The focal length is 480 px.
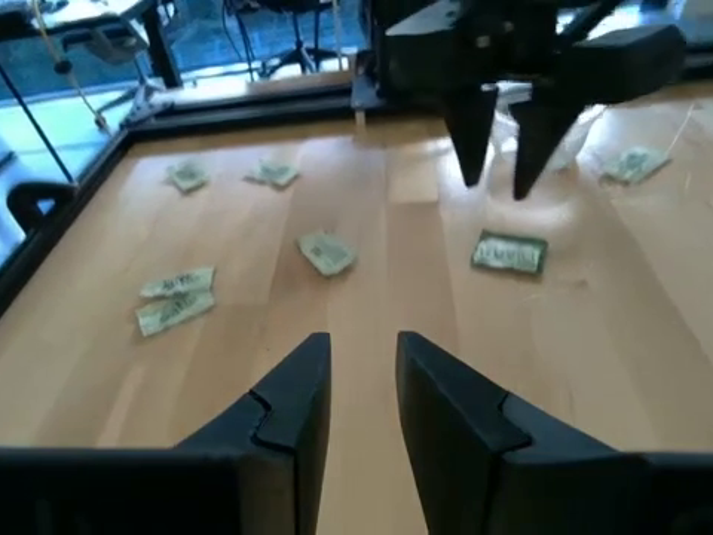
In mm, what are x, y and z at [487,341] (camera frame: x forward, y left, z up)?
(327, -87, -49)

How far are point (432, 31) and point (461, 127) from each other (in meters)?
0.104

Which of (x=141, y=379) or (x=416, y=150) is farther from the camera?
(x=416, y=150)

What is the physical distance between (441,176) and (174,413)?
1.084ft

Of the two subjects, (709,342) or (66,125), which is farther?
(66,125)

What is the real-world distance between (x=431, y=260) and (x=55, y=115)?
11.503 ft

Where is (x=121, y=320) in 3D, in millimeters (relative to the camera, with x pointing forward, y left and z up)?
(378, 192, -43)

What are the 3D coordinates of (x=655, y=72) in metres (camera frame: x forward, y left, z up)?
(0.269, -0.160, 0.105)

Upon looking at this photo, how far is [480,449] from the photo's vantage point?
0.062 metres

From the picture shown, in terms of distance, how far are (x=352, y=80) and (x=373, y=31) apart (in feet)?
0.373

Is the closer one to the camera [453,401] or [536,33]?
[453,401]

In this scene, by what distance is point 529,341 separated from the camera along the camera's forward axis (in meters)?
0.324

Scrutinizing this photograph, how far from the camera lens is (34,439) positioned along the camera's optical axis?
0.299 m

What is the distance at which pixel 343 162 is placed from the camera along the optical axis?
0.527 metres

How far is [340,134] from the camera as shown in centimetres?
58.1

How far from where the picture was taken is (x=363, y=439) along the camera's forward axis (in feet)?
0.920

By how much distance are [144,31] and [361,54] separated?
5.332 feet

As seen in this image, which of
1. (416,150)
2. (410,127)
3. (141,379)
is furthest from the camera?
(410,127)

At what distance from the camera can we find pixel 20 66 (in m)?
2.902

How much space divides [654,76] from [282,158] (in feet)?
1.228

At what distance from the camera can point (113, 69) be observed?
114.74 inches

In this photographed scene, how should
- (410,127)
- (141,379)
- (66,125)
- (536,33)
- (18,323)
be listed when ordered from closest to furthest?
(536,33) < (141,379) < (18,323) < (410,127) < (66,125)

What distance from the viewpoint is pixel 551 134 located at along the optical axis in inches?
12.74
